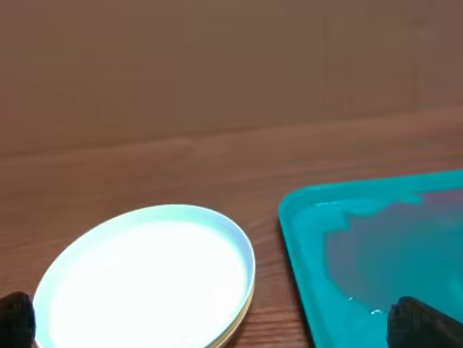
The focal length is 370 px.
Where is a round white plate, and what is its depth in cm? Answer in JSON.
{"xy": [145, 290], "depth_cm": 31.5}
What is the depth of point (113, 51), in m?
0.557
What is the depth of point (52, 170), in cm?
56.8
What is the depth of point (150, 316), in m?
0.290
